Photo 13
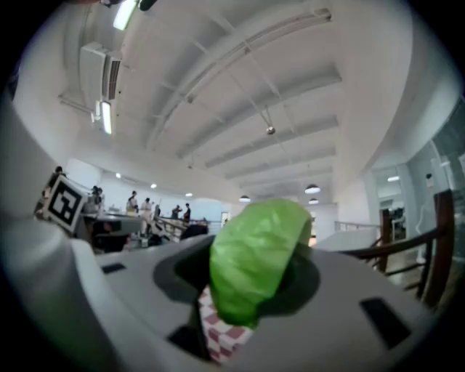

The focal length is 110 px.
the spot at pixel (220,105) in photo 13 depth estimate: 238 cm.
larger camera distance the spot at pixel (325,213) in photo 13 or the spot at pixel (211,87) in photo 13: The spot at pixel (325,213) in photo 13.
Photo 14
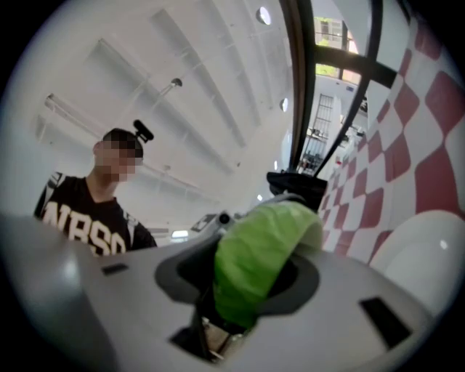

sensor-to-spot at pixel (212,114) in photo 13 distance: 260 cm.
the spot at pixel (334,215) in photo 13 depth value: 554 cm.
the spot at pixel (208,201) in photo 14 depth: 469 cm.
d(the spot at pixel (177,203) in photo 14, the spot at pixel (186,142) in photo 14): 197 cm.
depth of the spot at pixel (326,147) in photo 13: 340 cm.
